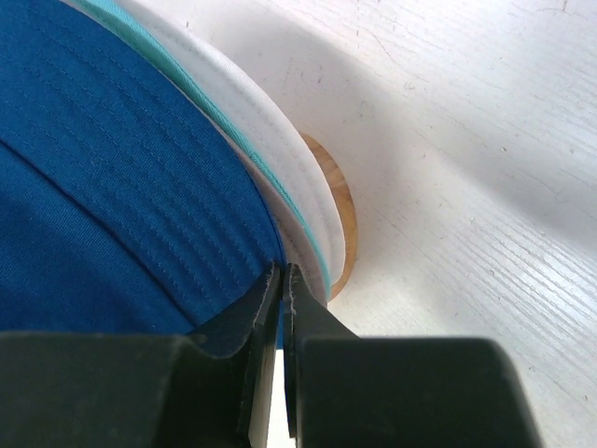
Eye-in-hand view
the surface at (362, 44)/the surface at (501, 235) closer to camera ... The surface at (501, 235)
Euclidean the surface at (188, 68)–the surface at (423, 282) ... 7.0 inches
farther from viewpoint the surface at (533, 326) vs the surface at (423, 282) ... The surface at (423, 282)
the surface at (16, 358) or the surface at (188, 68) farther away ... The surface at (188, 68)
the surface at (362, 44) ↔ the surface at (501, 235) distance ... 5.5 inches
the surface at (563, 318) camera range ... 7.0 inches
